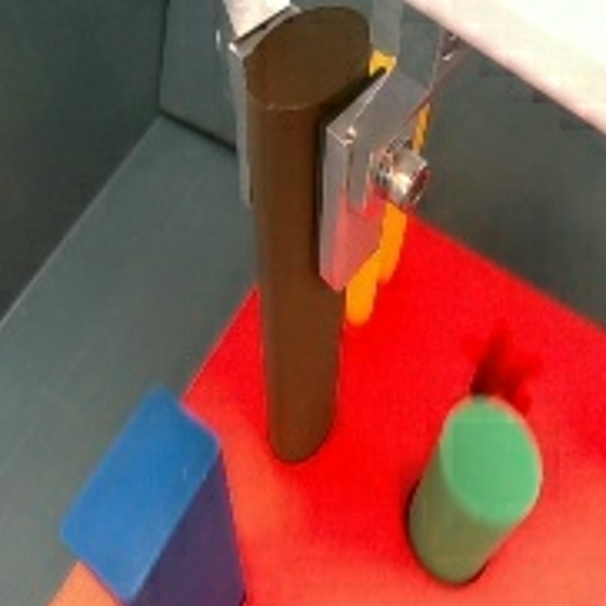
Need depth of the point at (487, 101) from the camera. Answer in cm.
Looks like 31.3 cm.
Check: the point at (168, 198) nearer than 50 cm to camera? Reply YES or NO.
YES.
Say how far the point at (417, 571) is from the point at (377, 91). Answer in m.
About 0.149 m.
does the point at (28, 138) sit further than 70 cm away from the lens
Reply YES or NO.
NO.
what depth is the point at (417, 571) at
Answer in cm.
20.4 cm.
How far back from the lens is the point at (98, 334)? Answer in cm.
About 30.6 cm from the camera.
